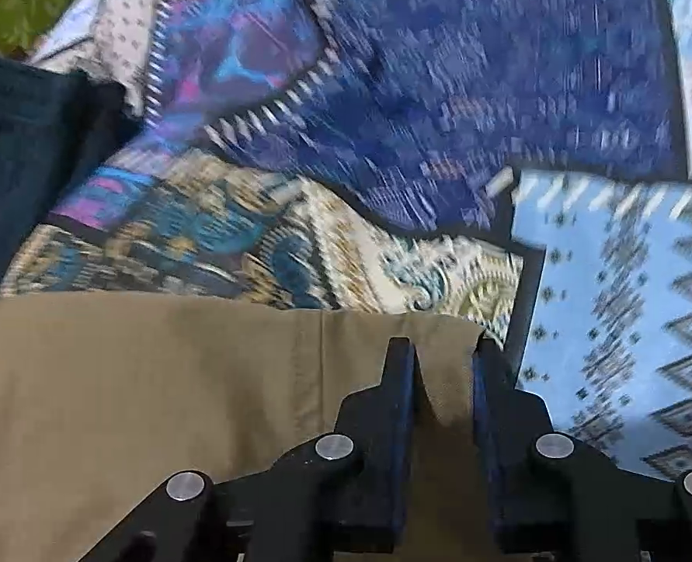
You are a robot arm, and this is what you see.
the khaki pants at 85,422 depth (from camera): 5 inches
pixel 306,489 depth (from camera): 3 inches
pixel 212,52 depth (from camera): 13 inches
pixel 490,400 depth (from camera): 4 inches
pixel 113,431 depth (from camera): 5 inches
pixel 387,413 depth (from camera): 4 inches
